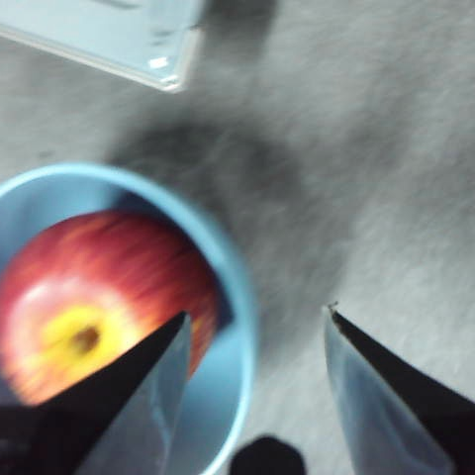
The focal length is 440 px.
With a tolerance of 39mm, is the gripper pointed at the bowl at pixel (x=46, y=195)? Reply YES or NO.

NO

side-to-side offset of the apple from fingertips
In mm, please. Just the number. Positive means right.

-48

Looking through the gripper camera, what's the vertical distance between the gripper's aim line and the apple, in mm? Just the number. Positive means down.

-11

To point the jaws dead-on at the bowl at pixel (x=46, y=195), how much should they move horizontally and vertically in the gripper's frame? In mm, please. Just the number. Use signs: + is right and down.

-76, -29

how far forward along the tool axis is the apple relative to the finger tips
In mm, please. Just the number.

8

